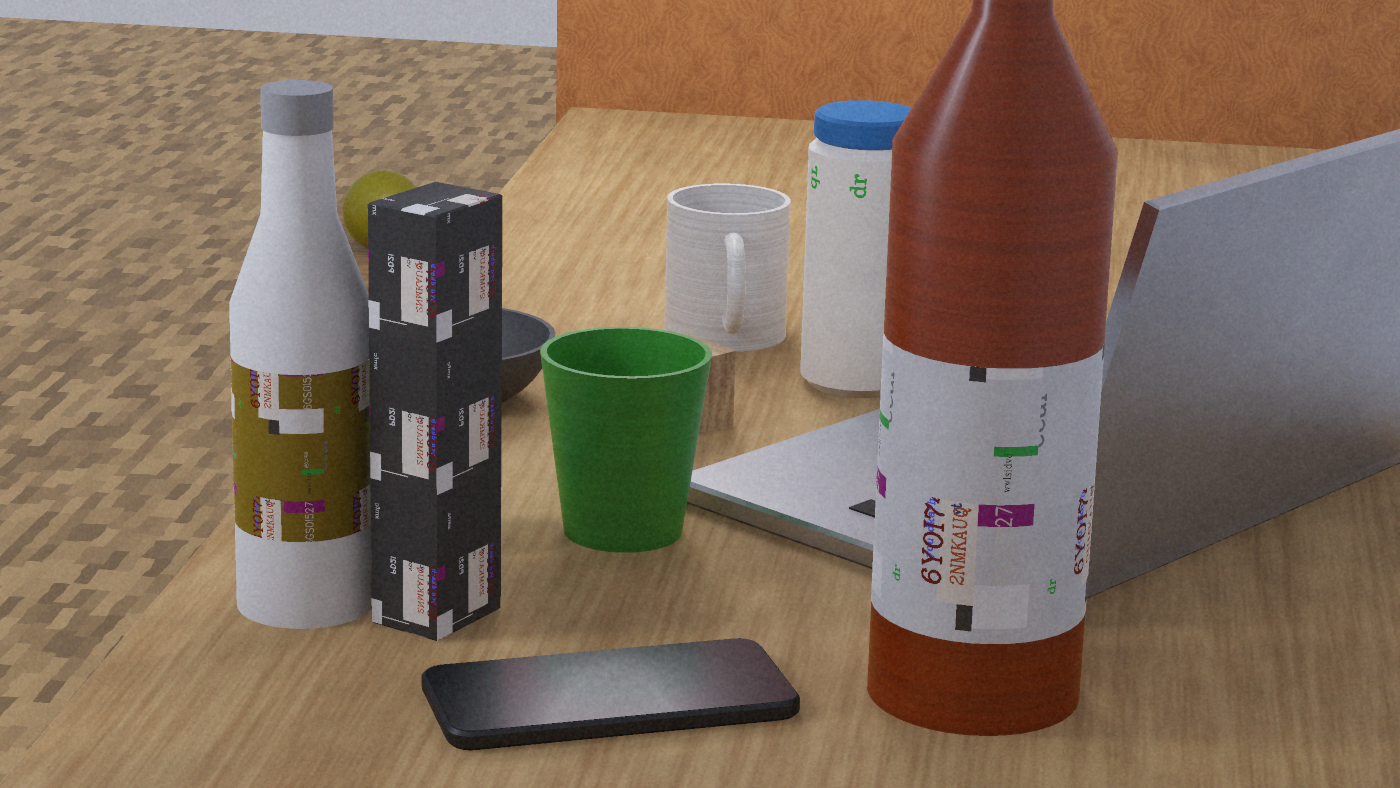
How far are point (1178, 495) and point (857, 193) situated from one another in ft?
0.958

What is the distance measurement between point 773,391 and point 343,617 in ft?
1.277

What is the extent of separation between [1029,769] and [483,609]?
26.4 centimetres

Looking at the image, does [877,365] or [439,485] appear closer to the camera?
[439,485]

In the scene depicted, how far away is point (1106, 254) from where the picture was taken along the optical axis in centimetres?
116.0

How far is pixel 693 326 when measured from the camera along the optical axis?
1.678m

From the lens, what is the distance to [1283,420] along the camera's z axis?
4.576ft

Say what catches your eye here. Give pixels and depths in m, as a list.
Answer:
- jar [847, 246]: 1.573 m
- phone [607, 693]: 1.206 m

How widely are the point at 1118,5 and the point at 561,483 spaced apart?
36.76 inches

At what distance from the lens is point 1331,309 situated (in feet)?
4.506

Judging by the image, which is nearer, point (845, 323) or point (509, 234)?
point (845, 323)

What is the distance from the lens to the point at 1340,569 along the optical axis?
1.380 meters

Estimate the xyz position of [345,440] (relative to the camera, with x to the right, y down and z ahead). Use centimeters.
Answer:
(-15.1, 2.0, 126.4)

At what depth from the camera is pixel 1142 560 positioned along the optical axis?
1359 mm

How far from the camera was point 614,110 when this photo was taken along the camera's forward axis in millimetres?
2250

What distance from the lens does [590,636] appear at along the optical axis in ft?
4.207

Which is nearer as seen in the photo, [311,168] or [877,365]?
[311,168]

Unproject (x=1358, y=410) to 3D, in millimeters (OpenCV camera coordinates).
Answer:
(321, 8, 1452)
